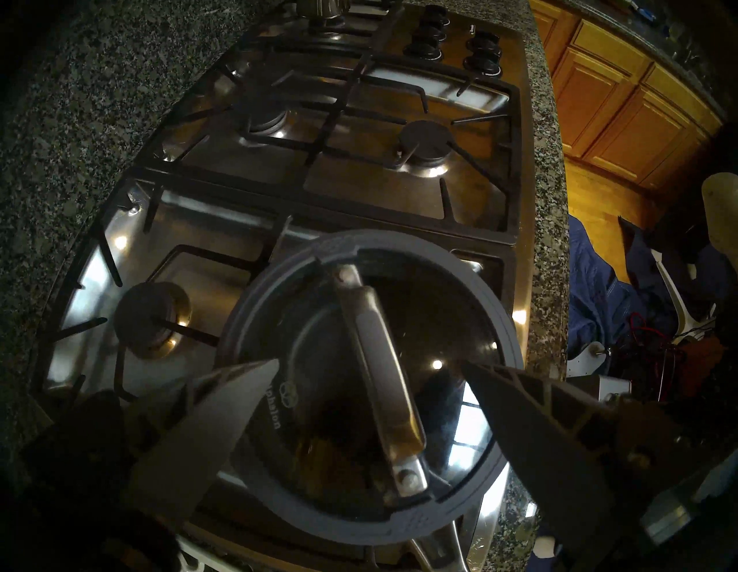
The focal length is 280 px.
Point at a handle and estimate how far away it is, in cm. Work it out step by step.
Location: (393, 406)
Edge pixels: (365, 383), (403, 372)
Size in pixels = √((403 - 365)² + (383 - 372)²) = 40 px
Actual size ≈ 1.2 cm
Depth = focal length · actual size / size in pixels = 280 · 1.2 / 40 = 8.4 cm
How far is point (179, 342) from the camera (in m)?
0.24
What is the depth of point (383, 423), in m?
0.08
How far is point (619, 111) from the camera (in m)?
1.07
